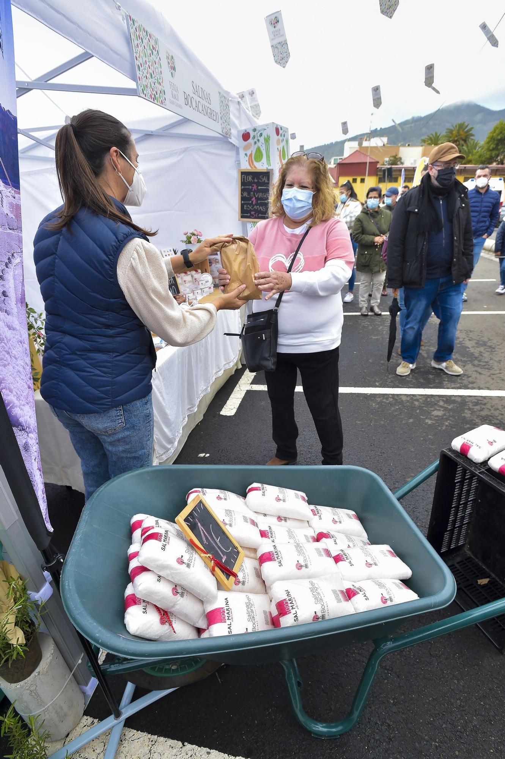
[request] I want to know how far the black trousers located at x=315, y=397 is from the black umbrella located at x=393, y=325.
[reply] about 166cm
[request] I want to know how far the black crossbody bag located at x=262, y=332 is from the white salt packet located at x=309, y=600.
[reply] about 112cm
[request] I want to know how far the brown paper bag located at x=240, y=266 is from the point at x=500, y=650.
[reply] about 177cm
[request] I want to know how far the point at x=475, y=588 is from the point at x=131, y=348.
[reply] about 159cm
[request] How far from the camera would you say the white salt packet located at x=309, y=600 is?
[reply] about 131cm
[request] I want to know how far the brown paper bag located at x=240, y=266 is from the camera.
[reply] about 191cm
